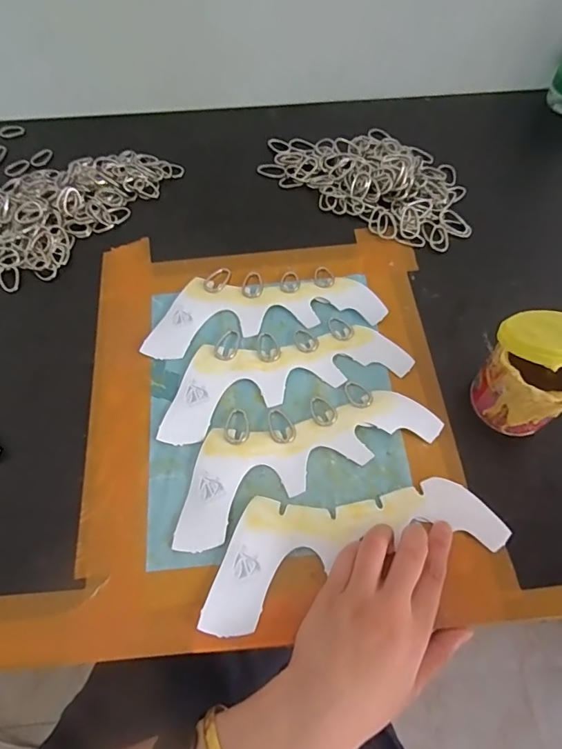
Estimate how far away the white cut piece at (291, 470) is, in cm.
36.4
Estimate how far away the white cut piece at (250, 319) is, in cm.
43.1
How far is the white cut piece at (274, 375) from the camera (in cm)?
39.9
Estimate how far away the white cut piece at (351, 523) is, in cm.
33.4
